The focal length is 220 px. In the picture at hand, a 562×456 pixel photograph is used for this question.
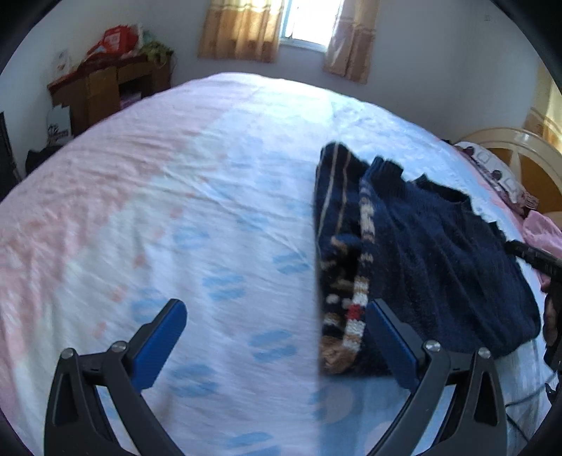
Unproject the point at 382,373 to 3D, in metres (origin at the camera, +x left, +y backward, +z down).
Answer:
(-0.075, -0.114, 0.093)

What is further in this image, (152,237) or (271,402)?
(152,237)

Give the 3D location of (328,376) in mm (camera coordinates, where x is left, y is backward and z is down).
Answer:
(-36, -116, 89)

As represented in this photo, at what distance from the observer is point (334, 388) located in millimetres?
109

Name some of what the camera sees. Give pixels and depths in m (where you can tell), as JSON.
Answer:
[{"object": "wooden cabinet", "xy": [105, 87]}, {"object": "bed", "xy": [210, 196], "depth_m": 0.215}, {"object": "dark navy knitted sweater", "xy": [436, 253], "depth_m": 0.189}]

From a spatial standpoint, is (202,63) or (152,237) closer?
(152,237)

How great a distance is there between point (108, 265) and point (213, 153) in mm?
203

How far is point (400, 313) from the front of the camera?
0.14 m

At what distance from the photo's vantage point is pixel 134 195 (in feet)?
0.64

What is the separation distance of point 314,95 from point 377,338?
803 millimetres

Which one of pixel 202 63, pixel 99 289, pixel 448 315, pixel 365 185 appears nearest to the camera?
pixel 99 289

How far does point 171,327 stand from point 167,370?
4.1 cm

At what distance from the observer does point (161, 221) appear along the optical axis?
18.0cm

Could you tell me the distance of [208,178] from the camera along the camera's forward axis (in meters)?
0.23

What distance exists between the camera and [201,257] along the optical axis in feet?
0.54

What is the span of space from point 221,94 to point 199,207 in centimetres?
50.9

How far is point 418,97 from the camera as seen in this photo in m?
1.40

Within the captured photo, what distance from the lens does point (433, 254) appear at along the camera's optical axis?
0.616 ft
